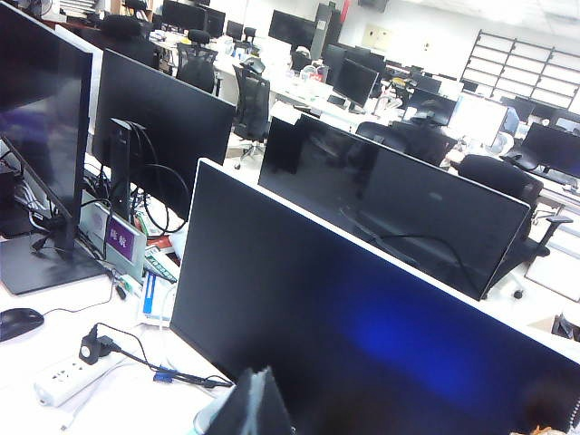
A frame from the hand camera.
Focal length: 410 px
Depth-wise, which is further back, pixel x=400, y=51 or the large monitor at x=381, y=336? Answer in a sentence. The farther one is pixel x=400, y=51.
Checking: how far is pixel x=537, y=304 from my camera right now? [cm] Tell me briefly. Approximately 282.3 cm.
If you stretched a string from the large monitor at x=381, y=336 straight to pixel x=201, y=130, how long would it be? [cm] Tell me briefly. Close to 65.1 cm.
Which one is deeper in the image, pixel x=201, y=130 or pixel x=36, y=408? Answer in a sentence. The farther one is pixel x=201, y=130.
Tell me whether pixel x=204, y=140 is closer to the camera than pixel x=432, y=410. No
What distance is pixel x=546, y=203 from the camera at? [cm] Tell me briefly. 295.3 cm.
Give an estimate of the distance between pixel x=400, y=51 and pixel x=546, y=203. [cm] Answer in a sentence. That's roughly 377.3 cm.
